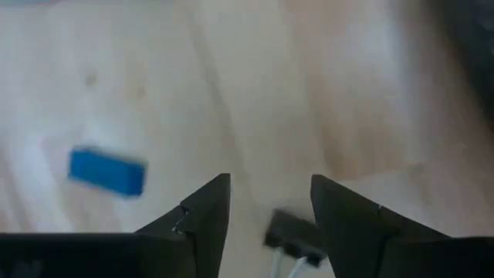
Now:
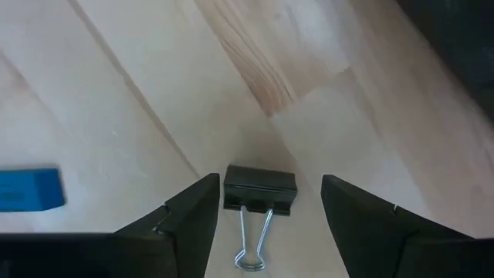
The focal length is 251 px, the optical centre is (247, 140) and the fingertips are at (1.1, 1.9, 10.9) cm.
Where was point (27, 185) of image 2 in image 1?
[120, 173]
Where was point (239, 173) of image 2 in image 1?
[281, 217]
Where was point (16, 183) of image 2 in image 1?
[112, 168]
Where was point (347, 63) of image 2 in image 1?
[417, 160]
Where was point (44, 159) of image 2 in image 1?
[137, 154]
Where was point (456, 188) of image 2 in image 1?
out of view
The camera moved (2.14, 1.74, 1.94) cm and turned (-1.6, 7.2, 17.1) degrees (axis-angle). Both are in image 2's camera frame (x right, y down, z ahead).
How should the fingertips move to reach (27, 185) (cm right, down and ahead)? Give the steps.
Match in image 1: (120, 173)
Lens distortion: small
Corrected for the turn = (120, 173) rotated by (1.6, -7.2, -17.1) degrees = (95, 211)
Disparity in x = 95 - 27 = 68 px
Pixels from centre = 95 - 247 = -152 px
Depth = (focal length * move right - pixels from centre * move ahead) / disparity = (251 * 2.14 - (-152) * 1.94) / 68 = (537.14 - (-294.88)) / 68 = 832.02 / 68 = 12.2 cm
Right of the camera: about -10.9 cm
Down from the camera: about 2.2 cm
Offset = (right, down, depth) - fingertips = (-10.9, 2.2, 12.2) - (1.1, 1.9, 10.9) = (-12.0, 0.3, 1.3) cm
Between the fingers? no
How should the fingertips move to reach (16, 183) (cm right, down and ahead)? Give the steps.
Match in image 1: (112, 168)
Lens distortion: small
Corrected for the turn = (112, 168) rotated by (1.6, -7.2, -17.1) degrees = (84, 209)
Disparity in x = 84 - 16 = 68 px
Pixels from centre = 84 - 247 = -163 px
Depth = (focal length * move right - pixels from centre * move ahead) / disparity = (251 * 2.14 - (-163) * 1.94) / 68 = (537.14 - (-316.22)) / 68 = 853.36 / 68 = 12.5 cm
Right of the camera: about -11.7 cm
Down from the camera: about 2.2 cm
Offset = (right, down, depth) - fingertips = (-11.7, 2.2, 12.5) - (1.1, 1.9, 10.9) = (-12.8, 0.3, 1.6) cm
Between the fingers? no
